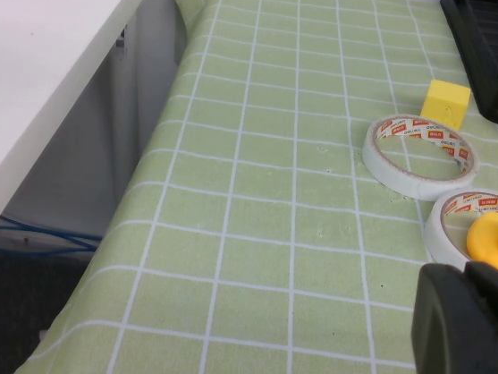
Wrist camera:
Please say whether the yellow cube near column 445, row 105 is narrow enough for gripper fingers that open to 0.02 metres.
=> nope
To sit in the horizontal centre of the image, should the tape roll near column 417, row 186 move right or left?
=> left
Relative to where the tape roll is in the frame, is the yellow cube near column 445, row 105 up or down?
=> up
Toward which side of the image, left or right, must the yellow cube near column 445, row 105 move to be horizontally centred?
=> left
